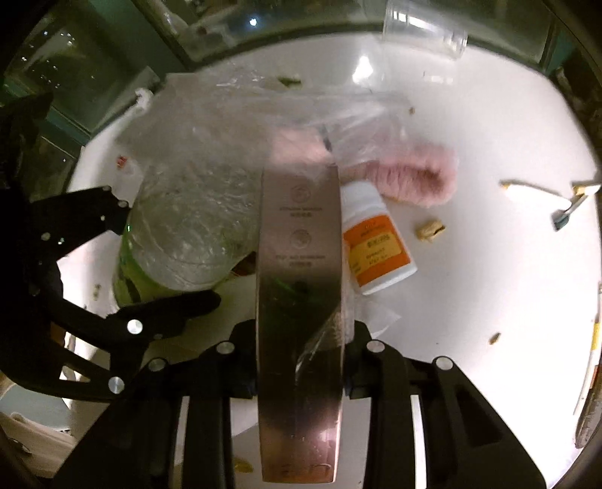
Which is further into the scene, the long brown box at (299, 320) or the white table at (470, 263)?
white table

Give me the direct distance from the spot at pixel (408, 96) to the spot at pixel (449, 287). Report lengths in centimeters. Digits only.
20.8

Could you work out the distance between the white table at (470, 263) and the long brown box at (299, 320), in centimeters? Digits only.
15.2

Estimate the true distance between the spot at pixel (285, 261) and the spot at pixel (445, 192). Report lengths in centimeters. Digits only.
12.7

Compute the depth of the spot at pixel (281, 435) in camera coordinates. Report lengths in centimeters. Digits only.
6.6

